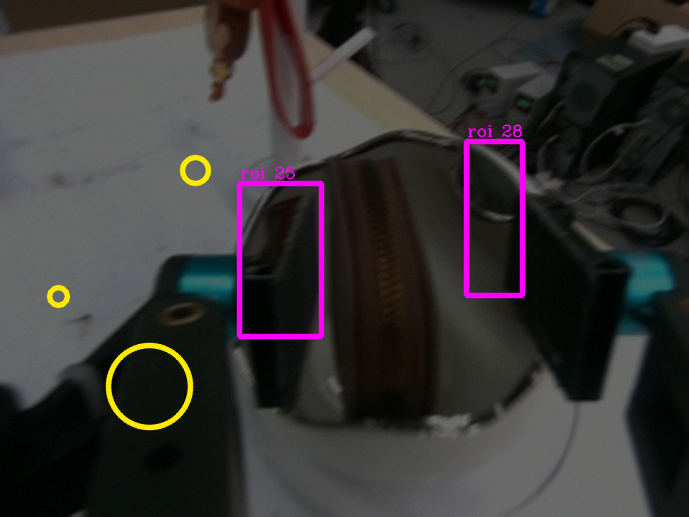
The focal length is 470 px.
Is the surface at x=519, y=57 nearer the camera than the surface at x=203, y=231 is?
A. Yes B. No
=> B
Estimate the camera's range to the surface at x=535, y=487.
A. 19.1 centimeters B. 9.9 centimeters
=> A
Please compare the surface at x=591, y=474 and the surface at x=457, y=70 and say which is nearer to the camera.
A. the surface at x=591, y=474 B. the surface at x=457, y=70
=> A
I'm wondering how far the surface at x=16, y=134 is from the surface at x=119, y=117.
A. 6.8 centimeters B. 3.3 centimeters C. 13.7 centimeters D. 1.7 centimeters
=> A
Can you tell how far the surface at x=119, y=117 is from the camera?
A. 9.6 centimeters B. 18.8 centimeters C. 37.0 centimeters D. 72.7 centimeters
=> C
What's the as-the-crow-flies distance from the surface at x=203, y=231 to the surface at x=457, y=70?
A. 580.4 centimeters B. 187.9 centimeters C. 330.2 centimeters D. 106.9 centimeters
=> B
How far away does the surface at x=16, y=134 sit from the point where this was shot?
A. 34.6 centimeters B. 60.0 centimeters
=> A
